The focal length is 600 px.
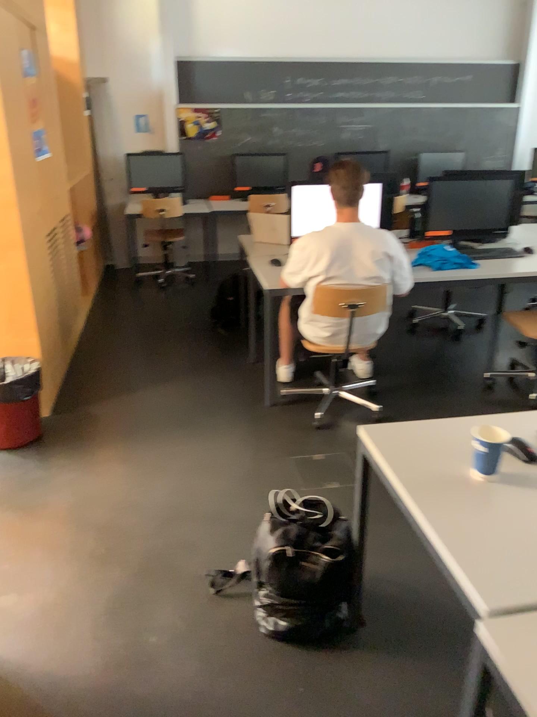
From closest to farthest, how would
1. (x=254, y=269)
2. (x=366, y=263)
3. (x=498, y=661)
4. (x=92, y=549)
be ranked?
(x=498, y=661)
(x=92, y=549)
(x=366, y=263)
(x=254, y=269)

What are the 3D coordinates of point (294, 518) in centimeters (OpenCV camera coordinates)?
(8, 52, 185)

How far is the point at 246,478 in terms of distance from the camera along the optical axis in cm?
271

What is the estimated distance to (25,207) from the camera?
9.46 ft

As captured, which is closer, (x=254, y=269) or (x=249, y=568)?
(x=249, y=568)

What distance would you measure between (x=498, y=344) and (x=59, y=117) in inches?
131

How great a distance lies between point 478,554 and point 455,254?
8.22 feet

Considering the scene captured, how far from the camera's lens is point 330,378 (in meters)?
3.54

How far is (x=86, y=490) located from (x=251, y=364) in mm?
1615

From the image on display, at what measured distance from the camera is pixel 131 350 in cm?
418

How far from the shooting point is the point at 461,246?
3.59m

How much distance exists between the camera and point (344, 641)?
186 centimetres

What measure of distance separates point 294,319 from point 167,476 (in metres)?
1.32

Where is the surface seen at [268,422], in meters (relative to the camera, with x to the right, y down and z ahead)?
(0.01, 0.39, 3.21)

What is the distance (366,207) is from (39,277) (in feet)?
5.68

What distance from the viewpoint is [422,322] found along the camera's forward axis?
4633mm

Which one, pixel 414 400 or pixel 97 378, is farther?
pixel 97 378

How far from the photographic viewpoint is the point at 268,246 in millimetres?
4629

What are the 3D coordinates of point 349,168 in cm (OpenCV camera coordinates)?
(54, -120, 391)

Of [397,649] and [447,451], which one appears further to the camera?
[397,649]

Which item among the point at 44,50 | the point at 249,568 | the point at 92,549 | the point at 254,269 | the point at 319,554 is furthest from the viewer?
the point at 254,269

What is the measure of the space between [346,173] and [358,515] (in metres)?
2.66

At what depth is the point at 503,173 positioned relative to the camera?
385 cm
